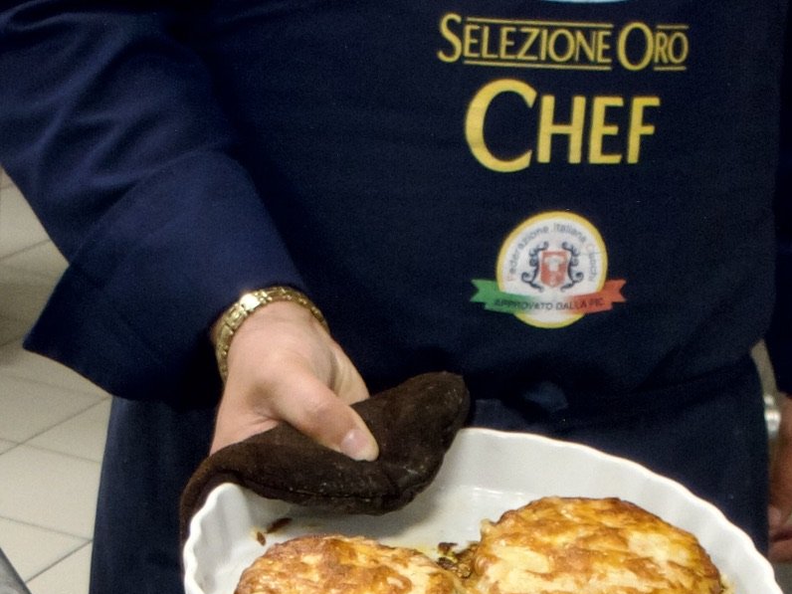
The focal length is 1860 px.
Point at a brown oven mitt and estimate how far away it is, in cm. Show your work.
Pixel: (335, 474)
Endpoints: (180, 501), (465, 420)
Size in pixels = sqrt((465 - 180)**2 + (501 - 420)**2) = 296 px
Actual size ~ 15.9 cm
Depth = focal length * actual size / size in pixels = 1860 * 15.9 / 296 = 99.9 cm
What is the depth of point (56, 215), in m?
1.169
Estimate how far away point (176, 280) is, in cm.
112.1
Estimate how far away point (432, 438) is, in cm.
103.6
